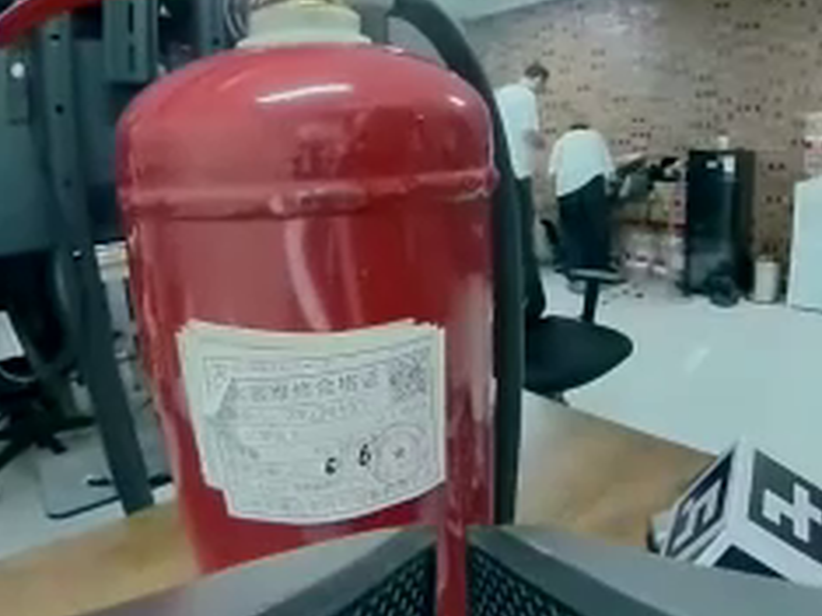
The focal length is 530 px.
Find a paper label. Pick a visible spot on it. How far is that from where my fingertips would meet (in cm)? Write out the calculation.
Where the fingertips would meet: at (485, 488), depth ≈ 11.0 cm
Paper label: at (309, 425), depth ≈ 13.3 cm
Ahead = object depth - fingertip depth = 13.3 - 11.0 = 2.3 cm
Right of the fingertips ≈ -4.5 cm
Down from the fingertips ≈ -0.6 cm
Total distance = √(ahead² + right² + down²) = √(2.3² + (-4.5)² + (-0.6)²) = 5.1 cm
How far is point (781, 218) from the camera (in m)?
3.38
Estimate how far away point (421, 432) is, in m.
0.15
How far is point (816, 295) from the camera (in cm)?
309.2
